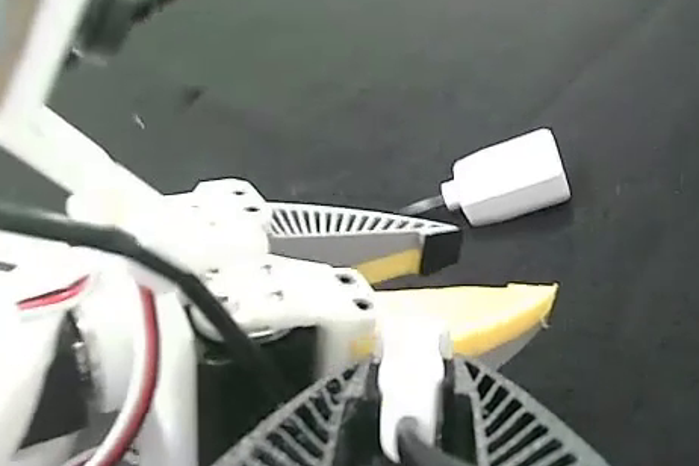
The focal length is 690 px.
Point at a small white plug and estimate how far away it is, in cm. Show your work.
Pixel: (410, 375)
Edge pixels: (378, 388), (441, 390)
Size in the image = √((441 − 378)² + (390 − 388)²) = 63 px
Actual size ≈ 1.1 cm
Depth = focal length × actual size ÷ size in the image = 690 × 1.1 ÷ 63 = 12.0 cm
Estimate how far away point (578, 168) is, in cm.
30.4
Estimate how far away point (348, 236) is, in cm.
20.1
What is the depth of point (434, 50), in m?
0.39
